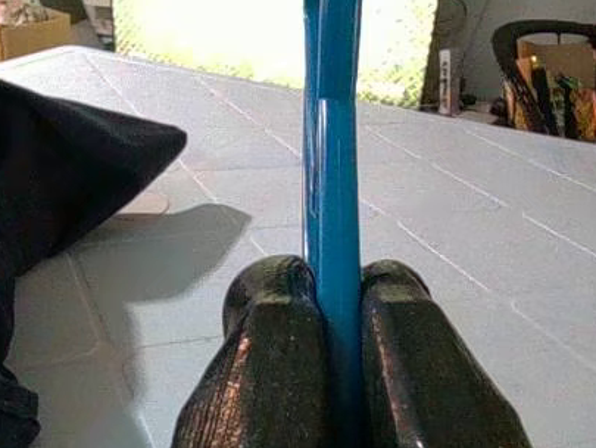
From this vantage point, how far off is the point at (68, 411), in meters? 0.249
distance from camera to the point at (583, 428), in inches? 10.6
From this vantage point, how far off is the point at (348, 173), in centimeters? 9.3
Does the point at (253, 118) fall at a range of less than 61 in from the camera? yes
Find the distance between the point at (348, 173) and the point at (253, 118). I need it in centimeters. 55.1
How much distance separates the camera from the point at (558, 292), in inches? 14.7
